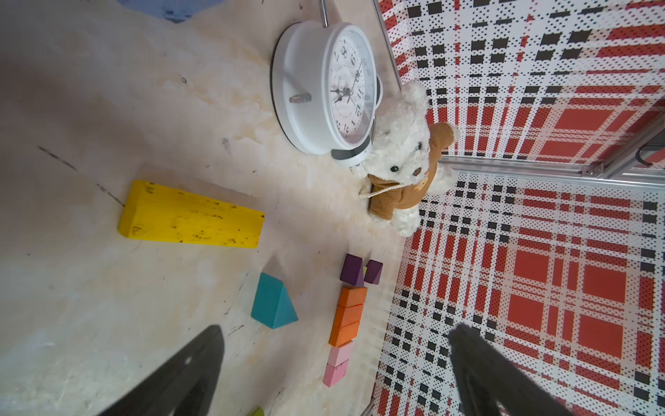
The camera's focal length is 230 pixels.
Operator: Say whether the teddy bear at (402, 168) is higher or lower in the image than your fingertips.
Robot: higher
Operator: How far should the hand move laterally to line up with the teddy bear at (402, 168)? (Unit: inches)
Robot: 3.8 in to the right
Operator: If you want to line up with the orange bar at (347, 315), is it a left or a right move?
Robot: right
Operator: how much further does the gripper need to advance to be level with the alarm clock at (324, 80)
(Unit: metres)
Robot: 0.142 m
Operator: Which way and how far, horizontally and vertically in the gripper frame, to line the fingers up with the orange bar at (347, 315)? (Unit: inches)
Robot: 0.8 in to the right, 9.6 in down
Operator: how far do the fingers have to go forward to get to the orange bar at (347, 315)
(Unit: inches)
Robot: 8.3 in
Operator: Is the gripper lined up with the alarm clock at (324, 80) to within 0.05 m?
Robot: no
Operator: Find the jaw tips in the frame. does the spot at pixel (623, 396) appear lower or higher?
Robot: lower
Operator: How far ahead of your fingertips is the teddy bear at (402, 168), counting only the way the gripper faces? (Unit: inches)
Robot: 10.1 in
